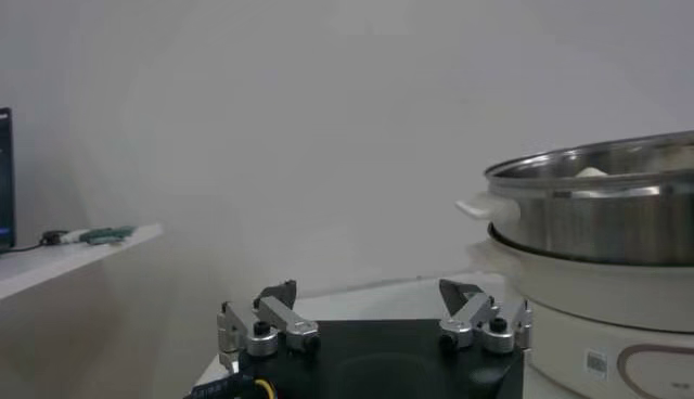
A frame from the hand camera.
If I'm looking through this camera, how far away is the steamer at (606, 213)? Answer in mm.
~281 mm.
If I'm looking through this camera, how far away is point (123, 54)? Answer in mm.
~658 mm.
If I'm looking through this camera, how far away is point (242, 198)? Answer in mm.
~693 mm.
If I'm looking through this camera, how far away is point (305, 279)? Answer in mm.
~712 mm.
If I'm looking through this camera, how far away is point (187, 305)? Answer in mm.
~736 mm.
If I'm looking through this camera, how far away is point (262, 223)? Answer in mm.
~699 mm.
